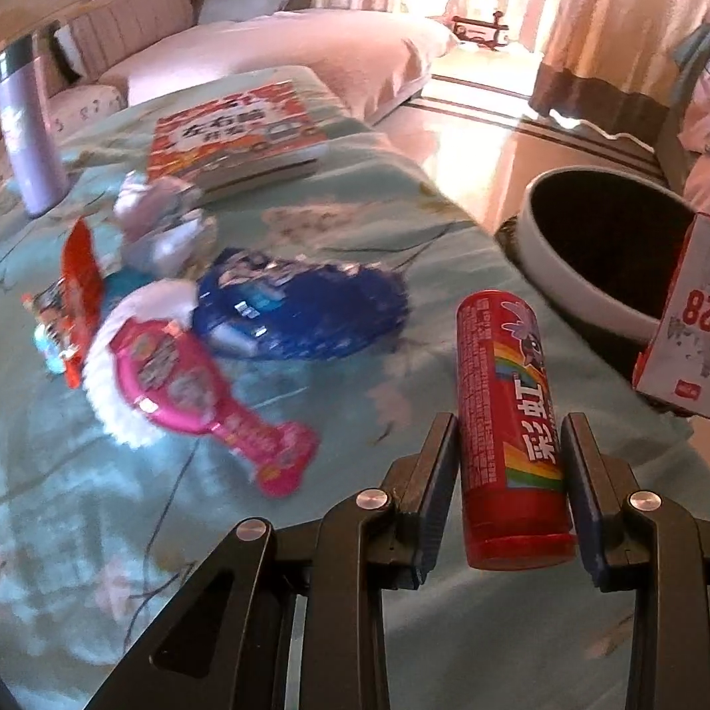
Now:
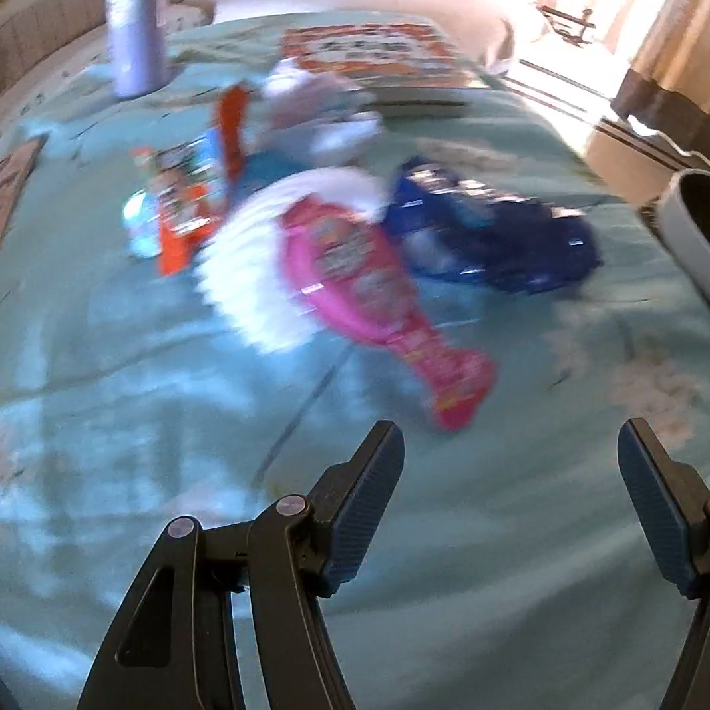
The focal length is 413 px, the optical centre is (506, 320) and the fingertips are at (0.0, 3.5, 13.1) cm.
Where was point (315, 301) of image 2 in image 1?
[144, 408]
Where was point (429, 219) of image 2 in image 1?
[223, 315]
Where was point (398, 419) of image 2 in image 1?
[241, 491]
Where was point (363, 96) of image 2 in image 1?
[193, 194]
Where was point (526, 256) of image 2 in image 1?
[322, 325]
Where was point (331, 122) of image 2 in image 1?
[164, 230]
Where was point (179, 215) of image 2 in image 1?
[61, 343]
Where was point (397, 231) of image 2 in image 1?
[203, 331]
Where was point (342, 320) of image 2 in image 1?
[166, 420]
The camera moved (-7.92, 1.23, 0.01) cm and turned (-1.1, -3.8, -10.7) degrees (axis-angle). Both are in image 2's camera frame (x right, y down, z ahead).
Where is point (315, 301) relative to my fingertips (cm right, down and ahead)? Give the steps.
In image 1: (144, 408)
Lens distortion: too large to triangulate
Depth by eye ≈ 12.5 cm
Right of the camera ≈ -6.3 cm
Down from the camera ≈ -0.6 cm
Offset = (right, down, depth) − fingertips = (-6.3, -0.6, 12.5) − (0.0, 3.5, 13.1) = (-6.3, -4.1, -0.6) cm
Between the fingers? no
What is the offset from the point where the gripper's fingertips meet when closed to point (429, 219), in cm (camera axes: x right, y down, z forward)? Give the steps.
In image 1: (223, 315)
Lens distortion: too large to triangulate
Depth by eye ≈ 15.9 cm
Right of the camera ≈ -3.1 cm
Down from the camera ≈ -4.0 cm
Offset = (right, down, depth) − fingertips = (-3.1, -4.0, 15.9) − (0.0, 3.5, 13.1) = (-3.1, -7.5, 2.8) cm
Between the fingers? no
